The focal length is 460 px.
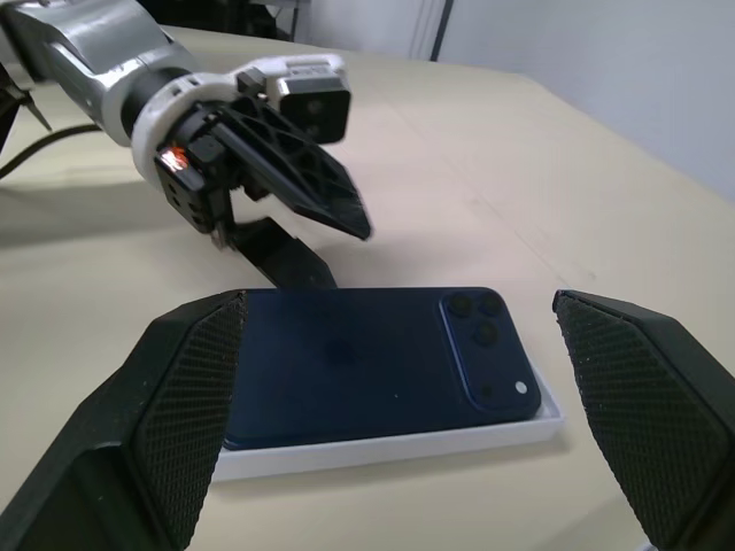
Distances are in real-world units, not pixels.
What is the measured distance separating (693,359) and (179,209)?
21.7cm

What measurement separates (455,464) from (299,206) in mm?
136

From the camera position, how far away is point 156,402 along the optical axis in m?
0.061

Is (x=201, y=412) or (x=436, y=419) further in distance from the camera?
(x=436, y=419)

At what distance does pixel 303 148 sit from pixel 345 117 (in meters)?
0.069

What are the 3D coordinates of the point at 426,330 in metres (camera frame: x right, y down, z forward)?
(0.035, 0.030, 0.246)

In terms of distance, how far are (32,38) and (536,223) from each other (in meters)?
0.373

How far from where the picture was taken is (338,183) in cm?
19.3

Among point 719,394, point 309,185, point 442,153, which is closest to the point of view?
point 719,394

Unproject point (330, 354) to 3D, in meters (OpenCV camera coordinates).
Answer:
(-0.016, 0.039, 0.224)

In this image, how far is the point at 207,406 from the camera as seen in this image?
0.076 metres

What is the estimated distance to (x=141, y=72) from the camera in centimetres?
22.2

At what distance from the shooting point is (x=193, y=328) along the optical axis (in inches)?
2.92

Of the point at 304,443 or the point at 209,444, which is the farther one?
the point at 304,443

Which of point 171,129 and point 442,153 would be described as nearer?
point 171,129

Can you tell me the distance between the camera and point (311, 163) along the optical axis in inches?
7.76

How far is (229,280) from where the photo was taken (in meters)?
0.272

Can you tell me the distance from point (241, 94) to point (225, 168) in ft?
0.134

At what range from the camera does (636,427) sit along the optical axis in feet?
0.238

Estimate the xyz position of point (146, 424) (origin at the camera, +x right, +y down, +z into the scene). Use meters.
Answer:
(-0.028, 0.020, 0.059)

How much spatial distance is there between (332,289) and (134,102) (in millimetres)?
137

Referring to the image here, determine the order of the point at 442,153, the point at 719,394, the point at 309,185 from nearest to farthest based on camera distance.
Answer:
the point at 719,394
the point at 309,185
the point at 442,153

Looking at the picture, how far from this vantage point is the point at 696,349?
0.069 meters
